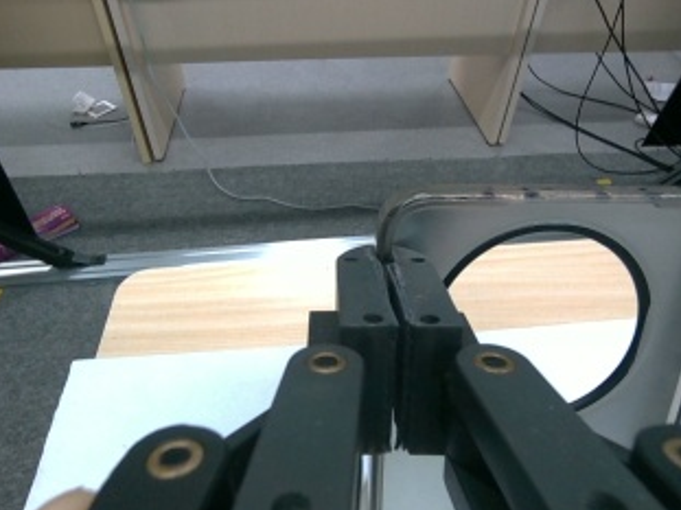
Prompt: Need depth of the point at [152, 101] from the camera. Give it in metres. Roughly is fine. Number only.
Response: 1.6

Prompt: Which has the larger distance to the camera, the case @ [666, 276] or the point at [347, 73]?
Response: point at [347, 73]

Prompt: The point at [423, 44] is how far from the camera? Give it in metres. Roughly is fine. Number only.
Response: 1.5

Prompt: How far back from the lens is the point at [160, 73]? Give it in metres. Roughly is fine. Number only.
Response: 1.7

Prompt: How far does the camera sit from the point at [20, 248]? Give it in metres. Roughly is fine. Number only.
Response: 1.1

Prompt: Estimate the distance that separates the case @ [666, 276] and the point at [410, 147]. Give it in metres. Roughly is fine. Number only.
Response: 1.6

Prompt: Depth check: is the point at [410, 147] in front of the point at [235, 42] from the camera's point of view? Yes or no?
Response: No

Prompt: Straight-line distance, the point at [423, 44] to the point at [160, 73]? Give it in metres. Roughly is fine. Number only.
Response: 0.9

